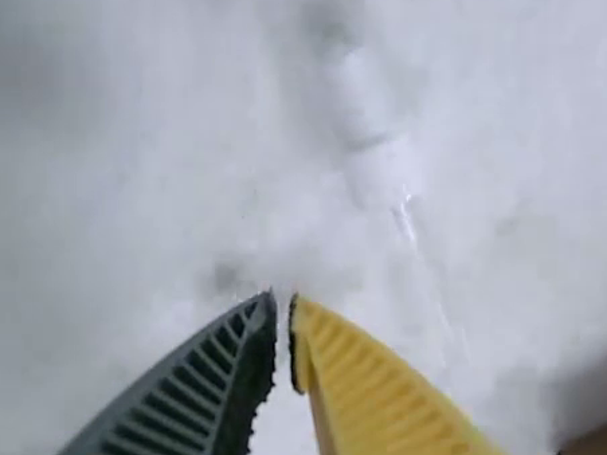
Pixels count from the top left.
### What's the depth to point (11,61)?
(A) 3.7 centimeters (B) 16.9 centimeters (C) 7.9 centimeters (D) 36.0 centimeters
(B)

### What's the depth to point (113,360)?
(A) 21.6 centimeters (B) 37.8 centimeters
(A)

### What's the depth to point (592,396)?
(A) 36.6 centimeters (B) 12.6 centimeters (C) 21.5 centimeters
(C)

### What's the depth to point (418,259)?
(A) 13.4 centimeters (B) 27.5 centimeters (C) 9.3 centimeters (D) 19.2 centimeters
(D)

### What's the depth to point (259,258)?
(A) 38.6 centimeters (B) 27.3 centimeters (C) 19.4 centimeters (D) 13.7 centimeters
(C)

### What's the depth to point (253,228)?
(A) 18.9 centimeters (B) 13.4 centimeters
(A)

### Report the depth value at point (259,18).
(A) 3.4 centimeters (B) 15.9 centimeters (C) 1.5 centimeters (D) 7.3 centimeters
(B)

